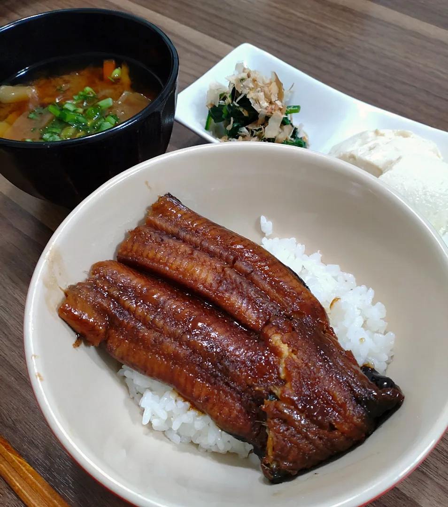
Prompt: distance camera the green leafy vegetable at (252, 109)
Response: 0.340 metres from the camera.

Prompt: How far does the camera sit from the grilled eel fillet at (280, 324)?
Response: The depth is 0.214 metres.

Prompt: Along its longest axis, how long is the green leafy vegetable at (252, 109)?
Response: Around 0.059 metres, longest side.

